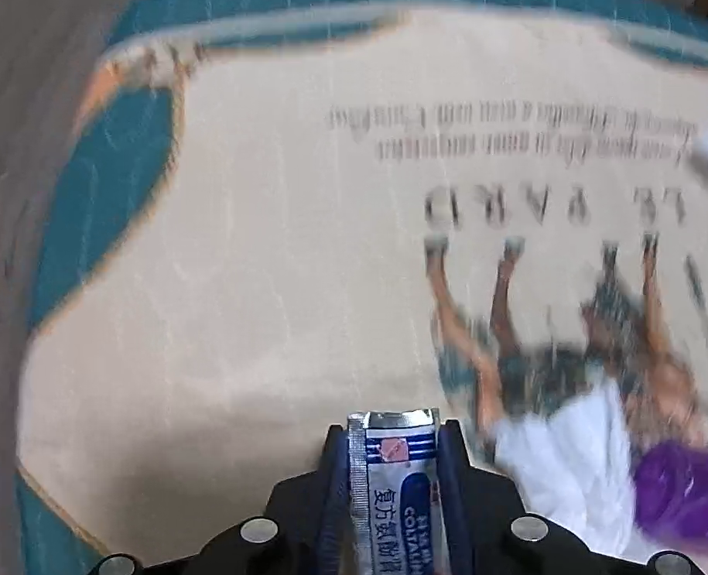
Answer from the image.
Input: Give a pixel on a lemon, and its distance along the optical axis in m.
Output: I can't answer that: there isn't a lemon in the photo.
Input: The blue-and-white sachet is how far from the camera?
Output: Approx. 0.107 meters
